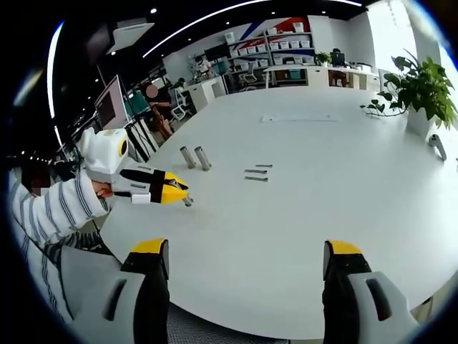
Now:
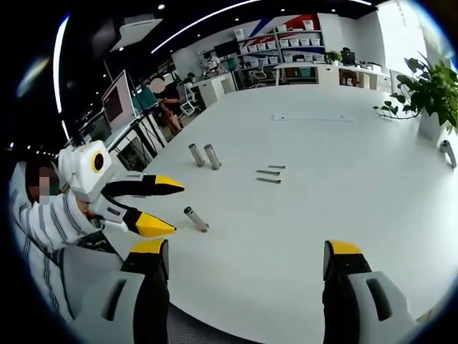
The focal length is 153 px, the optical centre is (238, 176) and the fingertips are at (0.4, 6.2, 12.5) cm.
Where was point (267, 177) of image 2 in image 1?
[255, 175]
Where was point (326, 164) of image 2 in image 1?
[313, 162]
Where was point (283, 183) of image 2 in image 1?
[270, 181]
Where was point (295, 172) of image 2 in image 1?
[283, 171]
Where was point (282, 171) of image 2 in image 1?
[269, 169]
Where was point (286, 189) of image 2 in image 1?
[274, 187]
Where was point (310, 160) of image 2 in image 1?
[297, 159]
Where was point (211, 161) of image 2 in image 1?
[201, 162]
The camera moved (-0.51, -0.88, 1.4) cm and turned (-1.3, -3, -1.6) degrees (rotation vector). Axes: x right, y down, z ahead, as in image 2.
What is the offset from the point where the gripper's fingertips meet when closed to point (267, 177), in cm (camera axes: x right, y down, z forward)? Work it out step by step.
Match in image 1: (255, 175)
Lens distortion: small
With the camera's turn undone = (255, 175) rotated by (1.3, 3, 1.6) degrees = (263, 172)
Parallax in y = 172 - 177 = -5 px, too small to triangulate
Estimated depth: about 31.4 cm
Right of the camera = (x - centre x) * depth / focal length = (267 - 238) * 31.4 / 153 = 6.0 cm
Down from the camera = (y - centre y) * depth / focal length = (177 - 176) * 31.4 / 153 = 0.2 cm
Offset = (right, down, depth) - fingertips = (6.0, 0.2, 31.4) - (0.4, 6.2, 12.5) = (5.6, -6.0, 18.9) cm
Between the fingers? no
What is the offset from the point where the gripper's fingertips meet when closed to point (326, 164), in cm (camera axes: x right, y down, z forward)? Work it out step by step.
Match in image 1: (313, 162)
Lens distortion: too large to triangulate
Estimated depth: about 29.1 cm
Right of the camera: about 19.0 cm
Down from the camera: about -2.5 cm
Offset = (right, down, depth) - fingertips = (19.0, -2.5, 29.1) - (0.4, 6.2, 12.5) = (18.6, -8.7, 16.6) cm
Between the fingers? no
